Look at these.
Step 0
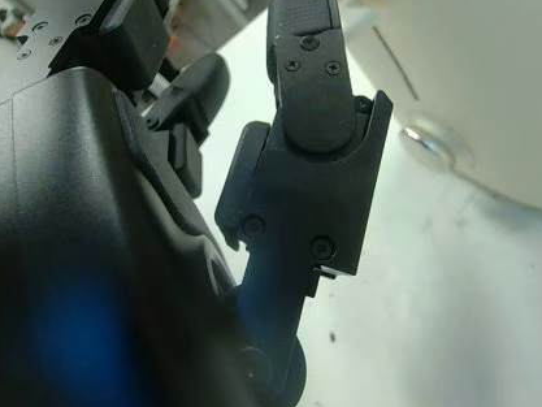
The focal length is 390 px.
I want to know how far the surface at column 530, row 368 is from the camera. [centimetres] Roughly 15.6 cm.
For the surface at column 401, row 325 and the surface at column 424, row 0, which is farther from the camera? That's the surface at column 401, row 325.
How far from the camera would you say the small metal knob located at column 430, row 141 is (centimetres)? Somewhere near 17.8 cm.
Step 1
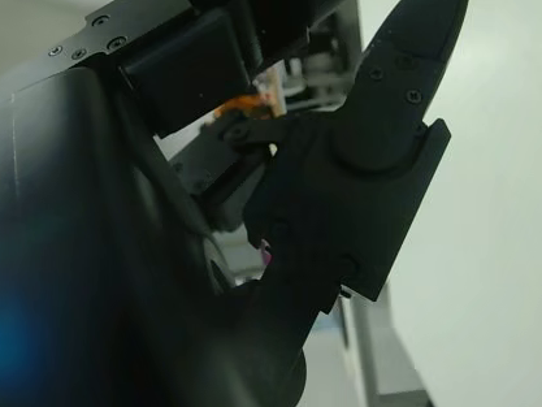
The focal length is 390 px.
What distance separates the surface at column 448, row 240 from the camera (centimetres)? Around 45.4 cm.
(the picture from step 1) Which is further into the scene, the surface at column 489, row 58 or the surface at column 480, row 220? The surface at column 480, row 220, it's more distant.
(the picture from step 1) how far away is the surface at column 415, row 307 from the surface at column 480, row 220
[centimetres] Straight line: 31.3 cm.
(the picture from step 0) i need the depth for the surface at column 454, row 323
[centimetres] About 18.1 cm.
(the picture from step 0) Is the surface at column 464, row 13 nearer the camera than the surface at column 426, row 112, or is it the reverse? I'd say the surface at column 464, row 13.
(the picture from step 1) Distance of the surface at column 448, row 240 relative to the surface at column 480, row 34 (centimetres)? It comes to 23.4 cm.
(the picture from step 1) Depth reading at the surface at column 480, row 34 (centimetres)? It's about 29.5 cm away.
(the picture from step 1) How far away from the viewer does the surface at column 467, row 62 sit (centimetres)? 32.3 cm, roughly.
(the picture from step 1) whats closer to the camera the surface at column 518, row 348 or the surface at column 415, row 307 The closer one is the surface at column 518, row 348.
